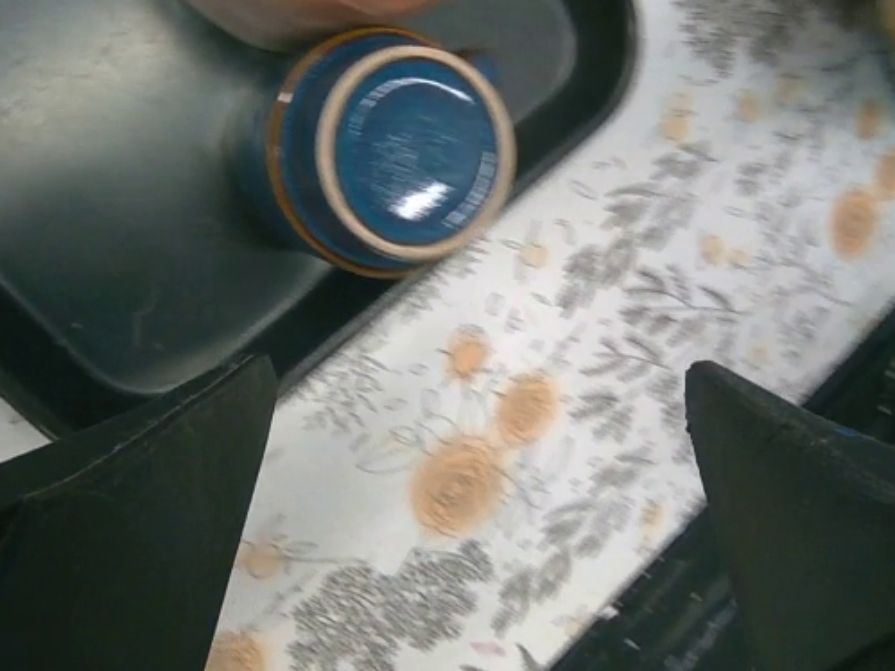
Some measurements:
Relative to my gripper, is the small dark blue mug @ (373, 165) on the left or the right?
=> Left
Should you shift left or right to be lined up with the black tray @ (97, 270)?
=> Left
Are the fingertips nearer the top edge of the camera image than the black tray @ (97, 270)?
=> No
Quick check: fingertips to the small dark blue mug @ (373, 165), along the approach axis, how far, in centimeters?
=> Approx. 4 cm
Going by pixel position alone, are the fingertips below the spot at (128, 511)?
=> No
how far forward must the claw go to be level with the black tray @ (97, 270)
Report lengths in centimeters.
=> Approx. 6 cm
